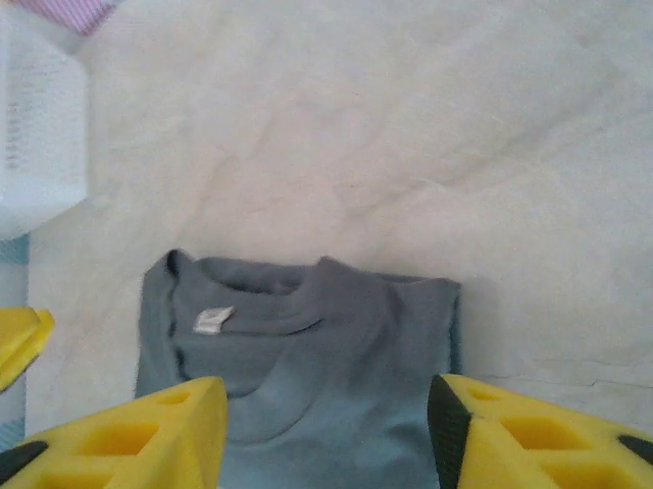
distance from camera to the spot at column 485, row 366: 204 millimetres
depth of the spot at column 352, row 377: 182 millimetres
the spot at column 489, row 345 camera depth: 203 millimetres
